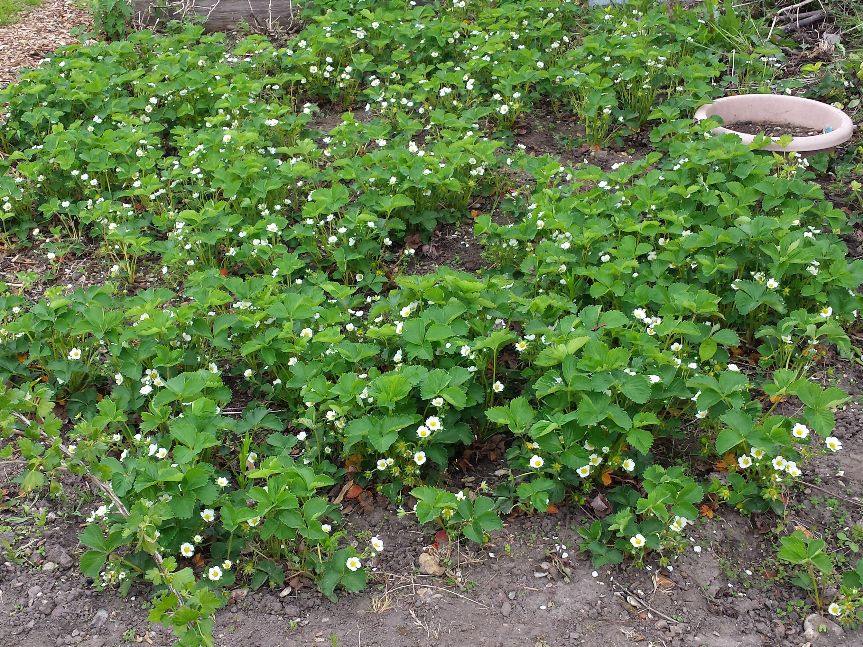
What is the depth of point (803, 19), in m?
5.508
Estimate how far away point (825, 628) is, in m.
2.244
